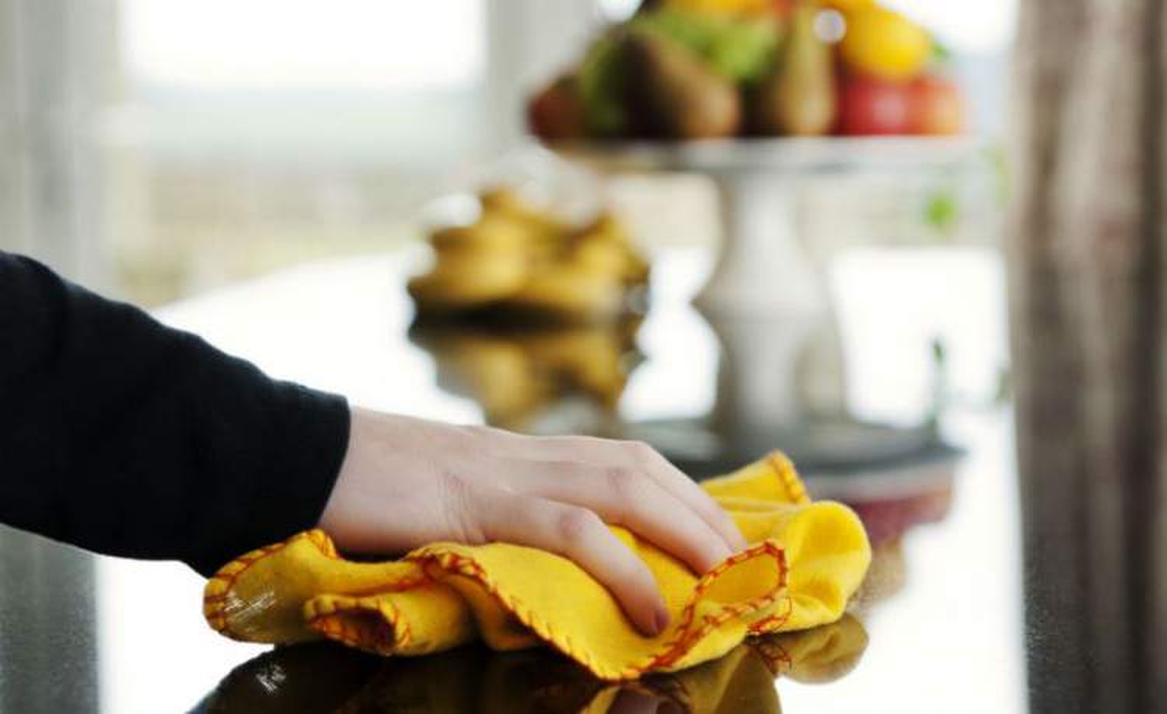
Query: Is the yellow cleaning cloth nearer the camera than the pear at pixel x=676, y=92, or is it the reverse? Reply in plain English.
Result: Of the yellow cleaning cloth and the pear at pixel x=676, y=92, the lower depth value goes to the yellow cleaning cloth.
Query: Would you mind estimating how wide the pear at pixel x=676, y=92 is? Reply in plain English.
Result: For the pear at pixel x=676, y=92, the width is 0.06 m.
Query: how big is the pear at pixel x=676, y=92 lengthwise
Reply in plain English.
Result: The true length of the pear at pixel x=676, y=92, not its pixel size, is 0.10 m.
Query: Distance of the red apple at pixel x=875, y=106 from the lens? Reply in plain English.
Result: The estimated depth of the red apple at pixel x=875, y=106 from the camera is 1.97 m.
Query: Length of the straight line joining the red apple at pixel x=875, y=106 and the pear at pixel x=676, y=92? Reply in plain English.
Result: Measured point to point, the red apple at pixel x=875, y=106 and the pear at pixel x=676, y=92 are 0.15 m apart.
